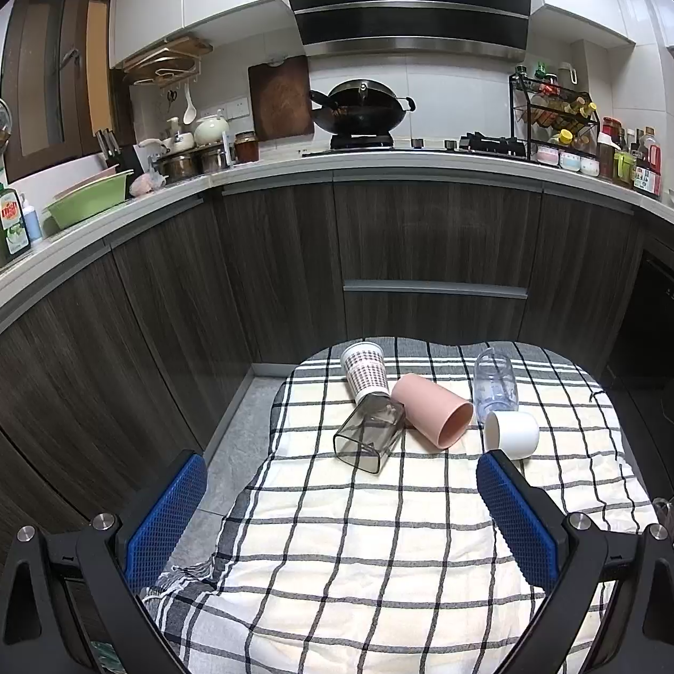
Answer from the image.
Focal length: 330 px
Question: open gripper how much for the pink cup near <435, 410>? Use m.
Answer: 0.067

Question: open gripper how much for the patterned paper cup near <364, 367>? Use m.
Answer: 0.062

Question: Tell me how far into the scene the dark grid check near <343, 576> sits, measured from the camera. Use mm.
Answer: 303

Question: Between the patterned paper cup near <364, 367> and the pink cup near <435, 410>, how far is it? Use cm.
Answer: 13.5

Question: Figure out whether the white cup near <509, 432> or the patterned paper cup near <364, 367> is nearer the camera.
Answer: white cup

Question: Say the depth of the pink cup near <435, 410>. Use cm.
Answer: 41.2

